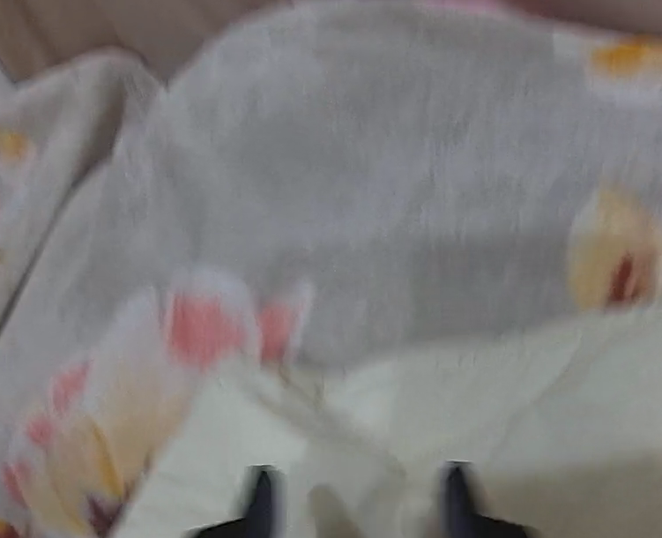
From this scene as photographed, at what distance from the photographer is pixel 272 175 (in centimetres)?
31.8

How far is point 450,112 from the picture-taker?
29.6 cm

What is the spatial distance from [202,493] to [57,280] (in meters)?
0.291

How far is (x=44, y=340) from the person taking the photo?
1.125 feet

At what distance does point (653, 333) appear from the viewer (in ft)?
0.532

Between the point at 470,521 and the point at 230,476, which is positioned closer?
the point at 470,521

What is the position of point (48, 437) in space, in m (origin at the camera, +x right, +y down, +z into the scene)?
(-0.159, 0.088, 0.267)

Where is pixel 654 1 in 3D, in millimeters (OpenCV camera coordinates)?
(190, -172, 265)

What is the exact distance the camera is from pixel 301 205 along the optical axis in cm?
29.2

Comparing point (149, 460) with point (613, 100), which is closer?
point (149, 460)

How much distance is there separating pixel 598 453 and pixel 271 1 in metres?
0.434

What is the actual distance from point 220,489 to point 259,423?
25mm

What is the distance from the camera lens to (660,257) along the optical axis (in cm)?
17.7

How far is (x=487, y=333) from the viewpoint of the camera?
195 mm

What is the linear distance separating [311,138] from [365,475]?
21.9cm

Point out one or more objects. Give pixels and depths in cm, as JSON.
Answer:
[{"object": "cream quilted jacket", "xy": [621, 461], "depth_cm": 14.1}]

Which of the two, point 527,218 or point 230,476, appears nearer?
point 230,476

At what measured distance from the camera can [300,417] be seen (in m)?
0.170
